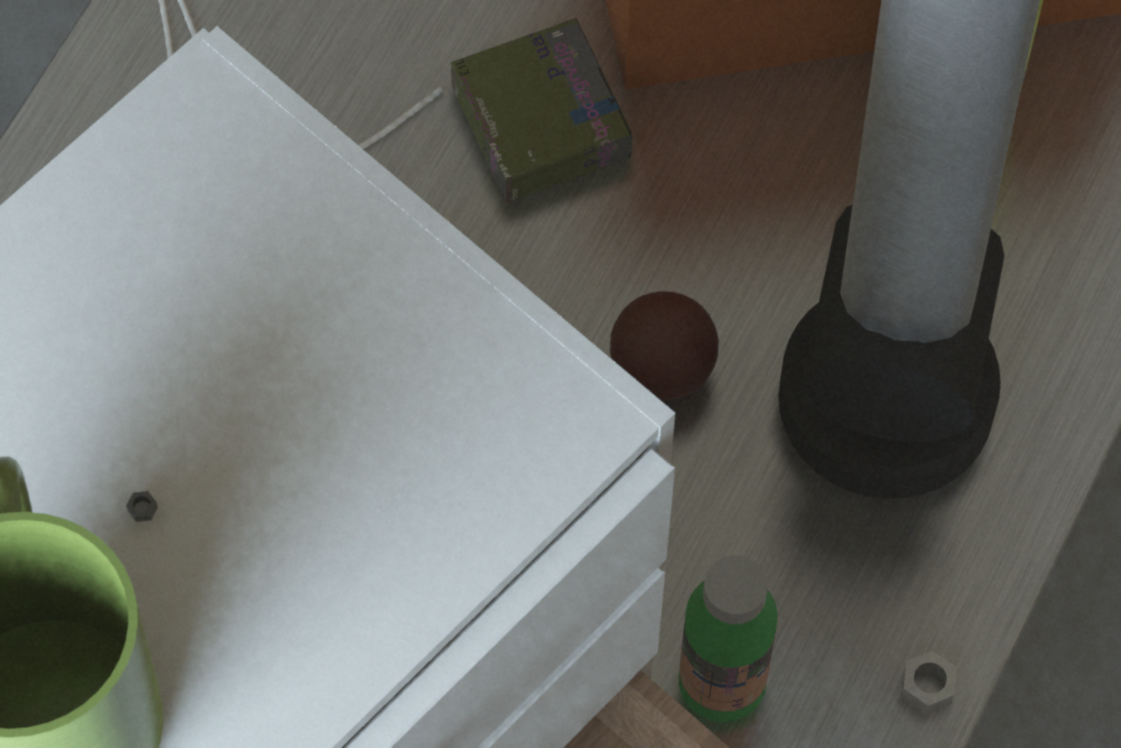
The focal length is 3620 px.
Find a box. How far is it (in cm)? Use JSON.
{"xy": [541, 109], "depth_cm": 194.1}
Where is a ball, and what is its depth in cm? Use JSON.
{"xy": [666, 343], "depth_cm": 185.1}
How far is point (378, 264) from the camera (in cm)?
135.4
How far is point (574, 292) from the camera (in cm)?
192.4
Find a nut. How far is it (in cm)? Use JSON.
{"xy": [138, 498], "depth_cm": 130.9}
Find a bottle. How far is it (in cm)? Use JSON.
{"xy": [728, 640], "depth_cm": 173.2}
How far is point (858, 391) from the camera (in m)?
1.79
